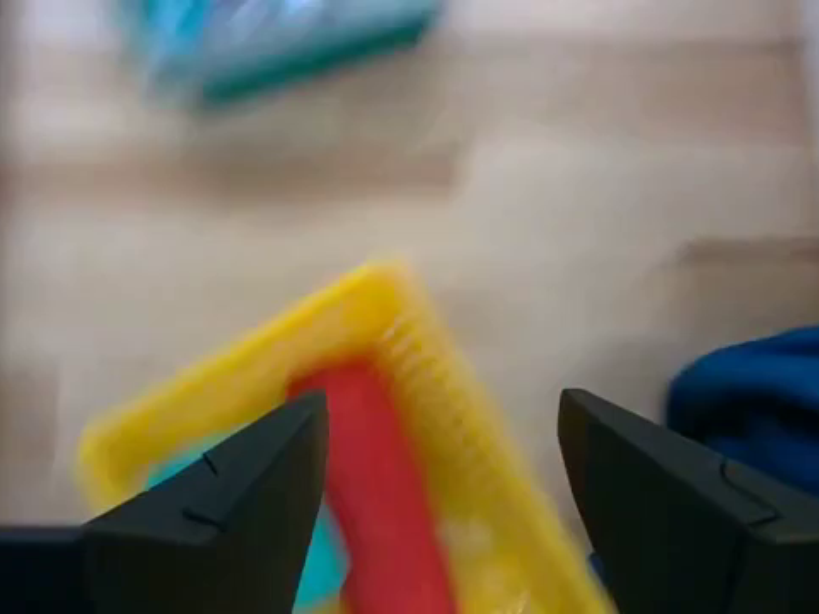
the green tape roll at pixel (321, 563) left/right from fingers (inches; use signs: + is left) = 1.3
the red tape roll at pixel (372, 495) depth (inches) = 7.1
the green tape roll at pixel (321, 563) distance along gripper axis (inches) = 1.4
jaw alignment to the red tape roll at pixel (372, 495) (inches; count left and down as positive) = [0.7, 2.5]
